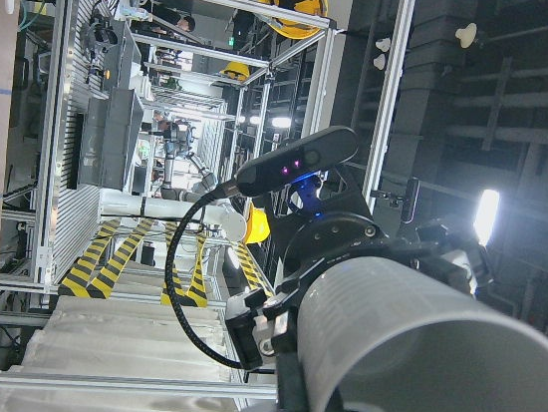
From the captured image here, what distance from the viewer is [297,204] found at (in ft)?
1.10

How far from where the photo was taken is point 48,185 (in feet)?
5.51

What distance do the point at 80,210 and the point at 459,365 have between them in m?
2.29

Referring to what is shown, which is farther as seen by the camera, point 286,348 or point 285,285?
point 285,285

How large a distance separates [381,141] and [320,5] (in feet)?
2.70

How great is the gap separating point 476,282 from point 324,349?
0.10 metres

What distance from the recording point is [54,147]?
163.9 cm

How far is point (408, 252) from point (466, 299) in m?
0.10

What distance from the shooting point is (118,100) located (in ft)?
6.05

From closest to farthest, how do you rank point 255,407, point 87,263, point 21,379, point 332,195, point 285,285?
point 255,407 → point 285,285 → point 332,195 → point 21,379 → point 87,263

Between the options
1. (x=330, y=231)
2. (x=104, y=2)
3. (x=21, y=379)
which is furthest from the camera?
(x=104, y=2)

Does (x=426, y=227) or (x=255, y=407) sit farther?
(x=426, y=227)

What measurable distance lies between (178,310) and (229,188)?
0.343 feet

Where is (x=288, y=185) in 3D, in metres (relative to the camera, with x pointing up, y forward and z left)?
(0.015, 0.324, -0.010)

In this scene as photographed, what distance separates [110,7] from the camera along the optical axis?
84.11 inches

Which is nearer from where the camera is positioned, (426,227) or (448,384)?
(448,384)

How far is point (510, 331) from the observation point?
0.479 ft

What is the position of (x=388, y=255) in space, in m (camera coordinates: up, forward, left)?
(-0.026, 0.243, -0.060)

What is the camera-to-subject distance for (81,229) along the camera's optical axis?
7.704 ft

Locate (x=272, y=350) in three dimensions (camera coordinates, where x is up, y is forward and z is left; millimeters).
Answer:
(-62, 196, 1)

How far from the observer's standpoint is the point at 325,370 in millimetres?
125

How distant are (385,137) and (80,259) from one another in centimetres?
163.3

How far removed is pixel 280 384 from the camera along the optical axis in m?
0.14
